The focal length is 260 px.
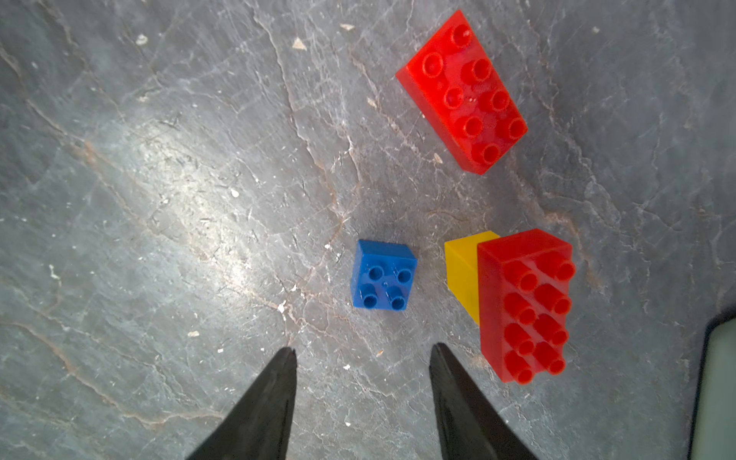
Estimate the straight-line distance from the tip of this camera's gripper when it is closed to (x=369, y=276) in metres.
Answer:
0.049

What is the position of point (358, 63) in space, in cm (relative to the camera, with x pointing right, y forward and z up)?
(-0.2, 12.7, 7.3)

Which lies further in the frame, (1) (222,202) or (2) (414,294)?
(2) (414,294)

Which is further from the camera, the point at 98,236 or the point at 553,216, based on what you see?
the point at 553,216

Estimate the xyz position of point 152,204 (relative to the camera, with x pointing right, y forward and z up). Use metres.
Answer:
(-0.108, 0.133, 0.009)

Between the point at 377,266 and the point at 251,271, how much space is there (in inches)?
2.94

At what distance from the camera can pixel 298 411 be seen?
0.621ft

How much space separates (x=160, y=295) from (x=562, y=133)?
0.253m

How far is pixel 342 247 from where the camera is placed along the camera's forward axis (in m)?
0.155

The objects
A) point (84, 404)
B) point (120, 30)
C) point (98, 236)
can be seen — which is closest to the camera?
point (120, 30)

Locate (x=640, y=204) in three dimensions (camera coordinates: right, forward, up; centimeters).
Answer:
(19.2, 17.7, 1.2)

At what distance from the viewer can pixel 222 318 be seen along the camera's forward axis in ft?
0.518

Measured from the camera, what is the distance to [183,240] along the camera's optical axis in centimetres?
14.1

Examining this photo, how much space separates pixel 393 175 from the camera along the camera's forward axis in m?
0.147

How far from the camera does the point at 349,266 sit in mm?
160

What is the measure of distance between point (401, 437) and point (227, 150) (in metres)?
0.239

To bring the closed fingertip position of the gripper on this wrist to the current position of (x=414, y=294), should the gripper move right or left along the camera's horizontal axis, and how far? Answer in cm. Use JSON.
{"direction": "right", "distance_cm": 3.4}

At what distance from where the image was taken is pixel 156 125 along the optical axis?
4.83 inches

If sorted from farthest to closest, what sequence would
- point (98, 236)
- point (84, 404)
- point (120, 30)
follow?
point (84, 404) > point (98, 236) > point (120, 30)

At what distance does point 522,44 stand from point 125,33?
0.189 metres

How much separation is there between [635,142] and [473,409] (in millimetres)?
195

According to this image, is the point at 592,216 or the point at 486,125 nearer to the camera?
the point at 486,125

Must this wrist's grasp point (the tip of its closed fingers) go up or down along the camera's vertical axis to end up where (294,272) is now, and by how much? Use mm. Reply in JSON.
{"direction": "up", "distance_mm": 23}

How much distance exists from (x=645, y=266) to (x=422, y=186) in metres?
0.192

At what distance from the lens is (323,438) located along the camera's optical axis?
201 mm

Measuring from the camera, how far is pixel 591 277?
191 mm

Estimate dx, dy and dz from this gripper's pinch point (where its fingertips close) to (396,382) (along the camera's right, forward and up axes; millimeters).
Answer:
(25, 99, -62)
